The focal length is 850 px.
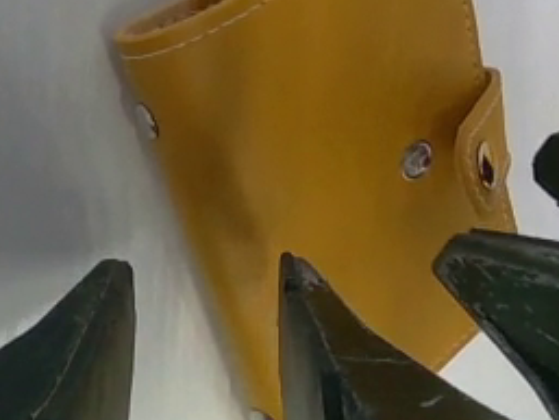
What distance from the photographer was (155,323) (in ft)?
0.546

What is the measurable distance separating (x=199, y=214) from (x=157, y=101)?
2.3cm

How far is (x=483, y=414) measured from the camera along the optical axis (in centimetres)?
8.4

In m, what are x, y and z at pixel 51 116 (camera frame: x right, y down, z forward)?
(-0.038, -0.016, 0.139)

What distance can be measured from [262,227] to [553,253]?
0.050 metres

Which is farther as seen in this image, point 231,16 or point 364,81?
point 364,81

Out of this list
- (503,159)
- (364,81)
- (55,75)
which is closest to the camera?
(55,75)

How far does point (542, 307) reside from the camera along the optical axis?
14.1 centimetres

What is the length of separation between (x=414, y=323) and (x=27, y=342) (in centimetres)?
10.6

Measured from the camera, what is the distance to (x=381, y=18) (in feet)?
0.524

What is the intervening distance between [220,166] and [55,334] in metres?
0.052

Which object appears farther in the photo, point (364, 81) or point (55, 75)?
point (364, 81)

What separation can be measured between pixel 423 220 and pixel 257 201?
4.4 cm

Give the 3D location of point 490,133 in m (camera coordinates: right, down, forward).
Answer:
(0.044, -0.016, 0.183)

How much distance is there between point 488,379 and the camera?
0.255 metres

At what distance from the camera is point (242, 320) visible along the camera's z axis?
0.167 meters

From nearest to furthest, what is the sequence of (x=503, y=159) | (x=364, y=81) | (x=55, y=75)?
1. (x=55, y=75)
2. (x=364, y=81)
3. (x=503, y=159)

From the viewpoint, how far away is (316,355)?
0.330 feet

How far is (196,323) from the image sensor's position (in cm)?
17.4

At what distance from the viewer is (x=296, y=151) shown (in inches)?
6.10

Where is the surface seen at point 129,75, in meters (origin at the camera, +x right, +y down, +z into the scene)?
(-0.025, -0.023, 0.141)

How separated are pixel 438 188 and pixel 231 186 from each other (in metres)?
0.053

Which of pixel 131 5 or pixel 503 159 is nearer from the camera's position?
pixel 131 5
